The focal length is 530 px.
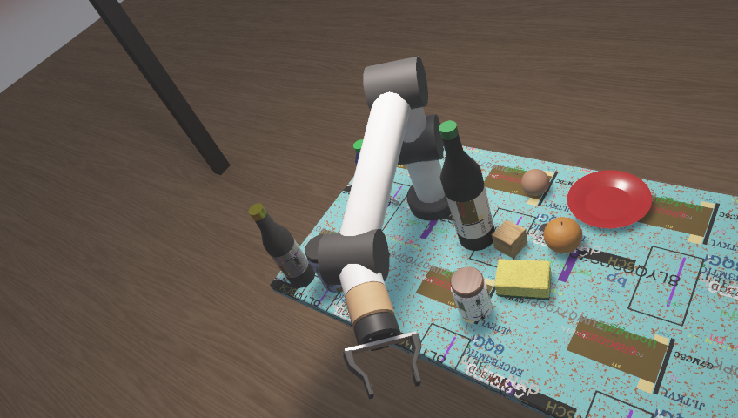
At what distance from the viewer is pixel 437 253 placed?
111.5 cm

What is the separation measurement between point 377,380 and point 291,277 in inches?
27.02

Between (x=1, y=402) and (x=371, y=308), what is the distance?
80.08 inches

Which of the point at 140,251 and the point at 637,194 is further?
the point at 140,251

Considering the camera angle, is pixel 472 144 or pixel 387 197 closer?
pixel 387 197

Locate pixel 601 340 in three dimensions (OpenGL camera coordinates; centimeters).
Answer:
(38.8, -21.8, -89.0)

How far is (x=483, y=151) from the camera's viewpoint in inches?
50.07

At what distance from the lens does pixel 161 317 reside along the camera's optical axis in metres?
2.144

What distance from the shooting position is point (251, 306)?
2.036m

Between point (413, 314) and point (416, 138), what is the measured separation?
1.123ft

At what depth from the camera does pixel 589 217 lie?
1.045 meters

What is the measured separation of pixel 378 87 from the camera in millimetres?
949

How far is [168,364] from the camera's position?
197.4 cm

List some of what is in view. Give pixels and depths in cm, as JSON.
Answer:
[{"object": "sponge", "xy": [523, 279], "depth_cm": 96.7}, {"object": "ball", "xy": [535, 182], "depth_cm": 109.5}, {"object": "bottle", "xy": [465, 192], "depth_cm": 96.6}]

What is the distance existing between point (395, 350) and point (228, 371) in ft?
1.990

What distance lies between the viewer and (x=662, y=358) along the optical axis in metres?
0.842

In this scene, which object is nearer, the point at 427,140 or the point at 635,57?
the point at 427,140

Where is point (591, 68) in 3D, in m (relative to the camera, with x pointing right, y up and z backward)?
(0.969, 0.613, -2.330)
